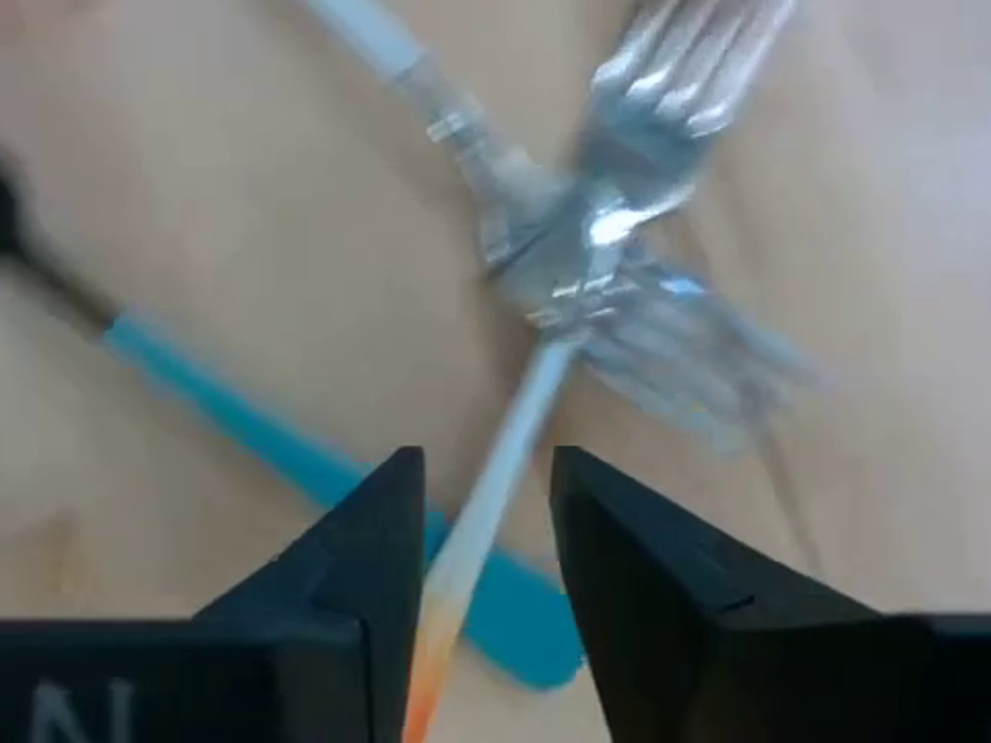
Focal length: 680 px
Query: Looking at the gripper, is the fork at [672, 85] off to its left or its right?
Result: right
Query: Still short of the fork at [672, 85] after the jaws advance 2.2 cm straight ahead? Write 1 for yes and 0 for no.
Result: 1
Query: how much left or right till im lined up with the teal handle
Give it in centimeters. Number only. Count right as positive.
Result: +0.5
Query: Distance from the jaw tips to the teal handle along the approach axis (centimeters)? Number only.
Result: 1.0
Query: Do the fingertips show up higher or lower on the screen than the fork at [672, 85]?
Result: lower
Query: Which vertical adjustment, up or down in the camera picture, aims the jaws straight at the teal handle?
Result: down
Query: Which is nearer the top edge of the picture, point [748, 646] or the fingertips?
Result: the fingertips
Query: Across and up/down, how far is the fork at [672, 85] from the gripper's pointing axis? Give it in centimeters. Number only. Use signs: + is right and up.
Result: +3.7, +6.1
